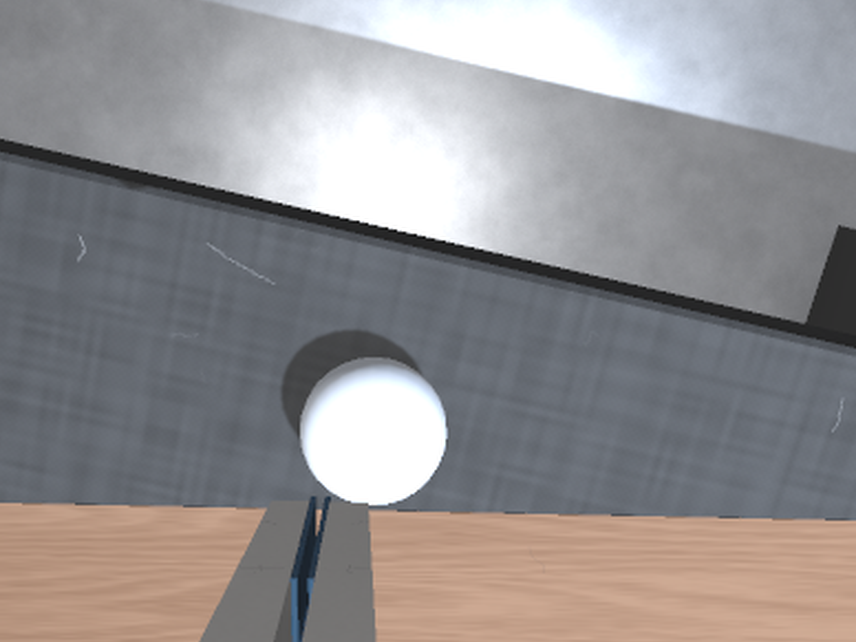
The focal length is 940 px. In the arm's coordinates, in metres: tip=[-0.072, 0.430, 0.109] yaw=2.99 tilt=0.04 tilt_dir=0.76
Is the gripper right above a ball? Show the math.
Ball: at (373, 431)
Where the gripper would land: (378, 288)
Error right in the picture ≈ 0.001 m
Error up in the picture ≈ -0.028 m
Picture right, in the arm's axes = (cos(yaw), sin(yaw)) = (cos(2.99), sin(2.99)) = (-0.989, 0.151)
Picture up, in the arm's axes = (-sin(yaw), cos(yaw)) = (-0.151, -0.989)
Move = error right × picture right + error up × picture up = 0.001 × (-0.989, 0.151) + (-0.028) × (-0.151, -0.989) = (0.003, 0.028) m
New position = tip + move = (-0.072, 0.430) + (0.003, 0.028) = (-0.069, 0.458) m
Length of the move = √(0.003² + 0.028²) = 0.028 m
Lined up (within 0.02 m)? 0.028 ≥ 0.02, so no
